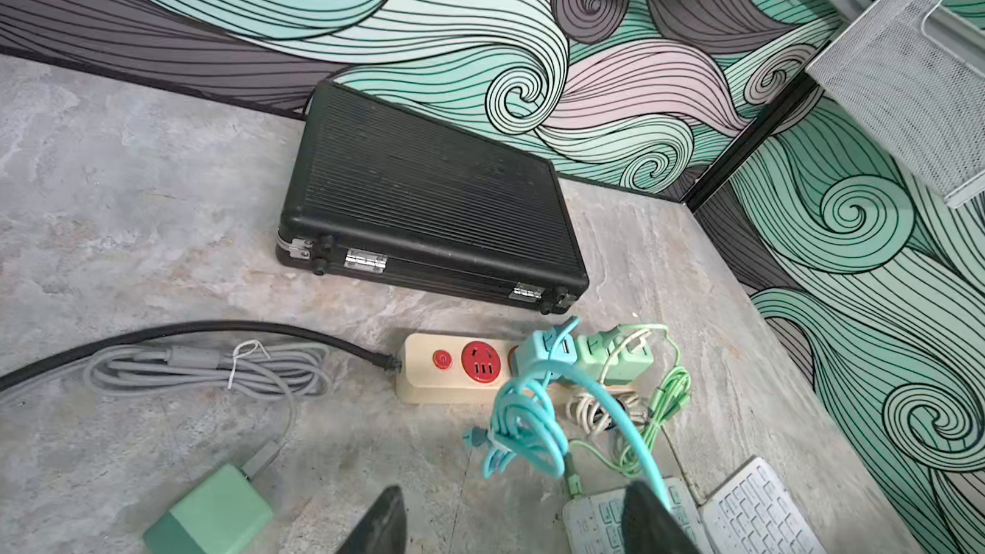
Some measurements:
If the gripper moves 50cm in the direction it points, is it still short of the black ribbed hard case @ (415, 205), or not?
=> no
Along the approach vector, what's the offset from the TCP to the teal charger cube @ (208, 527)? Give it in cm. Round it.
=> ~7cm
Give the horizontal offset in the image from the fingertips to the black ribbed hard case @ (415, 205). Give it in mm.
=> left by 93mm
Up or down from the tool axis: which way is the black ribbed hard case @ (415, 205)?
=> down
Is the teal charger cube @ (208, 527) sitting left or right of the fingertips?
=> left
